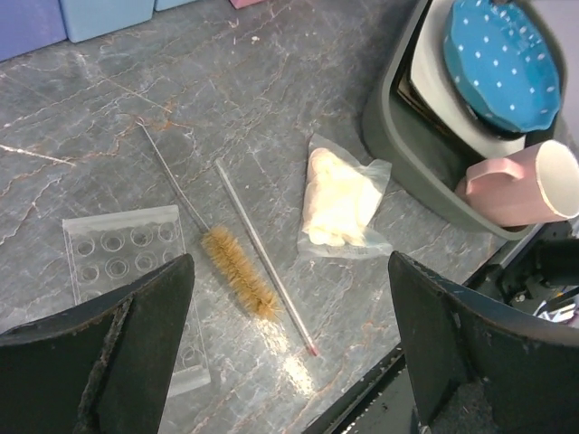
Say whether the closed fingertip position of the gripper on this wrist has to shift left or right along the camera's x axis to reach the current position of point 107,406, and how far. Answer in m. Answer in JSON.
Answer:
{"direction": "left", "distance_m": 0.041}

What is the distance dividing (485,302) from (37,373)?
0.325 ft

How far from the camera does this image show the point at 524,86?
1.528 ft

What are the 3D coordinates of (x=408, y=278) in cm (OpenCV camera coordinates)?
(3.9, 2.1, 12.3)

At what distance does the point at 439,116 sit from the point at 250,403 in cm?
35.9

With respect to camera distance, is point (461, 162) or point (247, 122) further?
point (461, 162)

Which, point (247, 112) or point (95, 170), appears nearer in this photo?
point (95, 170)

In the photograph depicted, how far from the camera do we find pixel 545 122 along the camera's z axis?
1.449 feet

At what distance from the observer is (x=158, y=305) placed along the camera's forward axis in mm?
110

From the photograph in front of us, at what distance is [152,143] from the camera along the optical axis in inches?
11.68

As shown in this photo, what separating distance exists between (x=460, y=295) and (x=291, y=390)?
0.262m

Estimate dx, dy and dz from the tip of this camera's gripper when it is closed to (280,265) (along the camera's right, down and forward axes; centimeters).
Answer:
(-1.2, 2.5, 18.1)

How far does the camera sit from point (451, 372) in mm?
89

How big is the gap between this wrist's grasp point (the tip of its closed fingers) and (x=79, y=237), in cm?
16.9

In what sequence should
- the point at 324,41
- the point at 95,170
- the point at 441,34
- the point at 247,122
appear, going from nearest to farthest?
the point at 95,170
the point at 247,122
the point at 324,41
the point at 441,34

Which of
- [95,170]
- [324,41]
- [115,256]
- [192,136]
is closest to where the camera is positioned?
[115,256]

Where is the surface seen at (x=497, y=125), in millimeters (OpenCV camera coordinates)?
(246, -113, 426)

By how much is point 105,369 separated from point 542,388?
3.44 inches

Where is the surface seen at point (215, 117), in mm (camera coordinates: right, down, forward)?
(-72, -93, 326)

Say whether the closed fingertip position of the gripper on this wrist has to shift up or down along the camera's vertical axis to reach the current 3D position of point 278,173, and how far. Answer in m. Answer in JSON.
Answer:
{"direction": "up", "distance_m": 0.062}

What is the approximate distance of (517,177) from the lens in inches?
13.78

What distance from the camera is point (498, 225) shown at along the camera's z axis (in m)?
0.407

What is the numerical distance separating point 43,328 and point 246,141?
279 millimetres

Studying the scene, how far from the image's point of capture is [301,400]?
12.56 inches

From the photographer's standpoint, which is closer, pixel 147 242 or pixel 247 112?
pixel 147 242

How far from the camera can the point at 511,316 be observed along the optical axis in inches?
3.19

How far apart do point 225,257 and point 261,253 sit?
0.131ft
